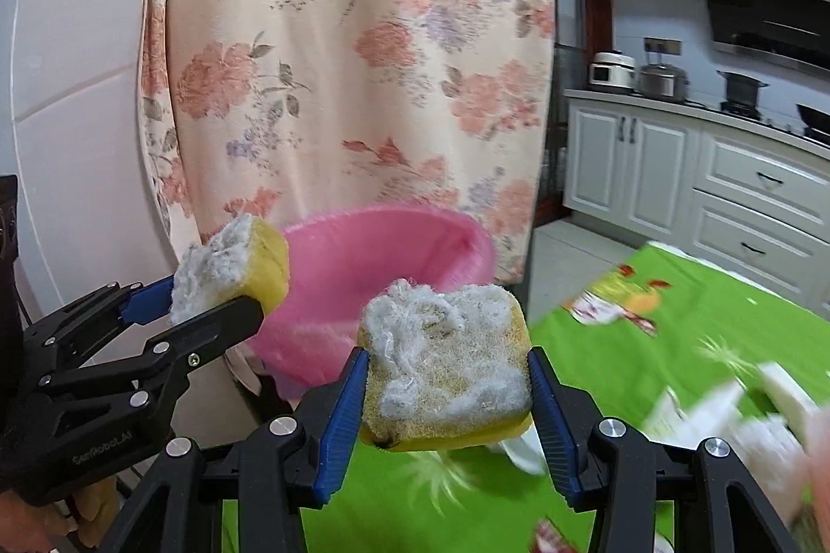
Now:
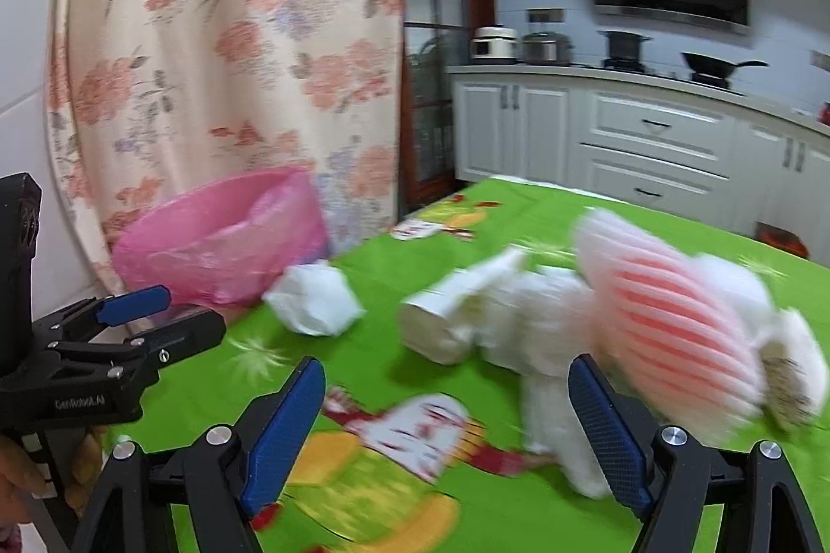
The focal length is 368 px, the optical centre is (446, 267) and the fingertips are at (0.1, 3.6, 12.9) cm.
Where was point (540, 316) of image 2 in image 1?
[769, 475]
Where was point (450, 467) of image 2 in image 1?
out of view
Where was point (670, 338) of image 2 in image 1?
out of view
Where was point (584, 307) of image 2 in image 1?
[804, 471]
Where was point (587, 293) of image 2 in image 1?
[806, 456]
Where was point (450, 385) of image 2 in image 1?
[662, 524]
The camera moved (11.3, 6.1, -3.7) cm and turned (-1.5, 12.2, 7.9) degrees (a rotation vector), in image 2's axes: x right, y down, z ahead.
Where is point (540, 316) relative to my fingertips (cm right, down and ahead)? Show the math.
Same point in image 1: (769, 475)
Lens distortion: too large to triangulate
Depth by eye ≈ 19.5 cm
Right of the camera ≈ 5.1 cm
Down from the camera ≈ 2.7 cm
From the fingertips = (right, down, depth) − fingertips = (5.1, 2.7, 19.5) − (0.1, 3.6, 12.9) = (5.0, -0.9, 6.6) cm
Would the fingertips close on that exact spot? no
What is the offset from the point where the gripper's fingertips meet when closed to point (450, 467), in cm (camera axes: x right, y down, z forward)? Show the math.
Same point in image 1: out of view, so can't triangulate
Depth by eye ≈ 17.3 cm
Right of the camera ≈ 0.2 cm
Down from the camera ≈ 10.5 cm
From the fingertips = (right, down, depth) − fingertips = (0.2, 10.5, 17.3) − (0.1, 3.6, 12.9) = (0.1, 6.9, 4.4) cm
Would the fingertips close on that exact spot? no
